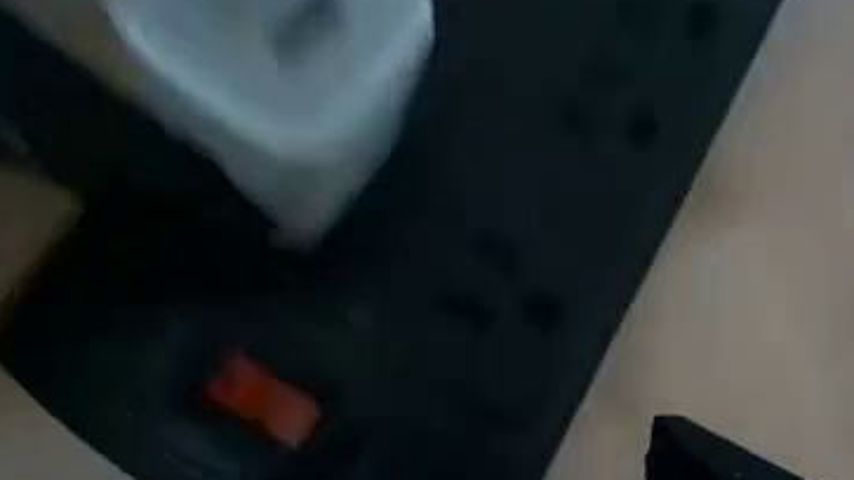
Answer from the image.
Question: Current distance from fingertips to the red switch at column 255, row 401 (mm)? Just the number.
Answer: 50

